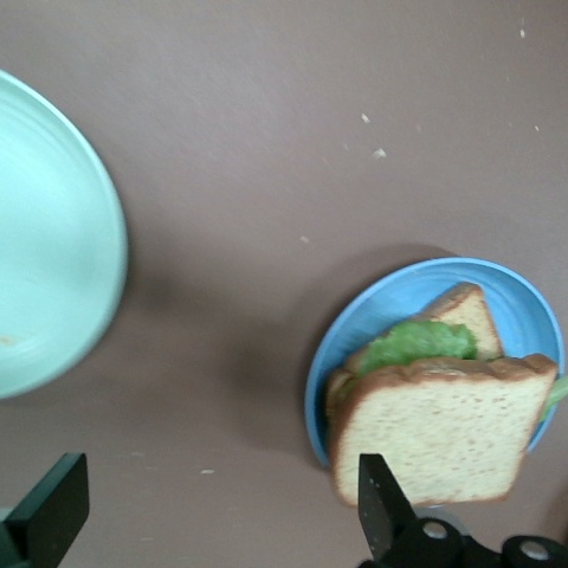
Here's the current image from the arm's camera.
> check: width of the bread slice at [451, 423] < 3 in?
no
